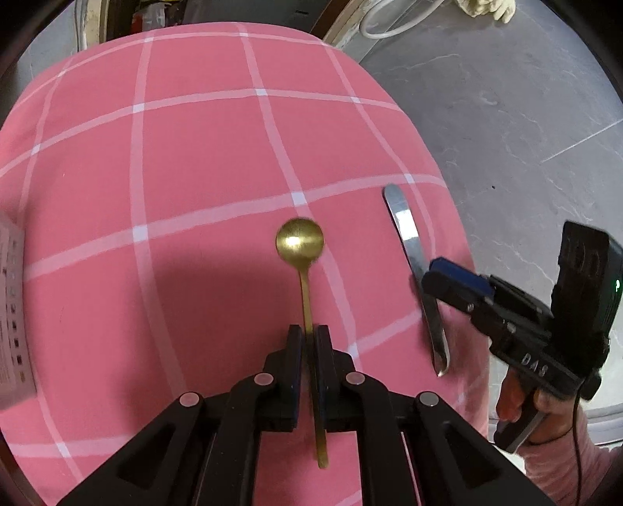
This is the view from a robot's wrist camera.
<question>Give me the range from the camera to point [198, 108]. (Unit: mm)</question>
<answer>136 mm</answer>
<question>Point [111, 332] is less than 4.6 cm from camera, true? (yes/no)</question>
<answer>No</answer>
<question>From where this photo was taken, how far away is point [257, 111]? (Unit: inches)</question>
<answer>6.2 in</answer>
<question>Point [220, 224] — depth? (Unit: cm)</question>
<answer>13.1 cm</answer>
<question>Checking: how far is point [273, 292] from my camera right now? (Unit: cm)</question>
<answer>13.3 cm</answer>
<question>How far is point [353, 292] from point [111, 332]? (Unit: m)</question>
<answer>0.145 m</answer>
